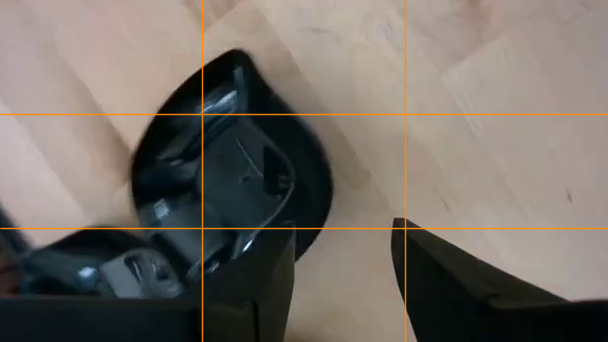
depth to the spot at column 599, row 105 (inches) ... 5.3
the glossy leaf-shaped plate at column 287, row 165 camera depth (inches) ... 6.0
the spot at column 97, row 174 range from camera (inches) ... 7.1
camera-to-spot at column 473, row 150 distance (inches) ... 5.7
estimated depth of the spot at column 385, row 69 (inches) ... 5.7
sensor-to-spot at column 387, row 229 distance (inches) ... 6.3
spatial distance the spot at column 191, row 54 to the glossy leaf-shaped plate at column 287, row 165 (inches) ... 2.8
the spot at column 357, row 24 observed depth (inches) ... 5.7
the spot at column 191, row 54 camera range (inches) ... 6.2
